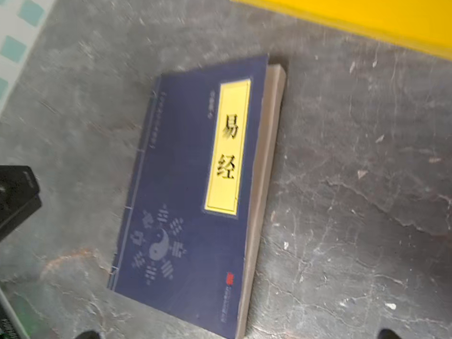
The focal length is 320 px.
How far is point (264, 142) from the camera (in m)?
0.232
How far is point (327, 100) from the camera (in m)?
0.233
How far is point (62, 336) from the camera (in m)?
0.301
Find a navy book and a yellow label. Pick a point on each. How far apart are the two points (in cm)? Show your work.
Navy book: pixel (183, 267), depth ≈ 24.6 cm
Yellow label: pixel (221, 201), depth ≈ 23.8 cm
Gap in the image plane ≈ 5.6 cm
Depth gap = 24.6 − 23.8 = 0.8 cm
Total distance = √(gap in the image plane² + depth gap²) = √(5.6² + 0.8²) = 5.7 cm
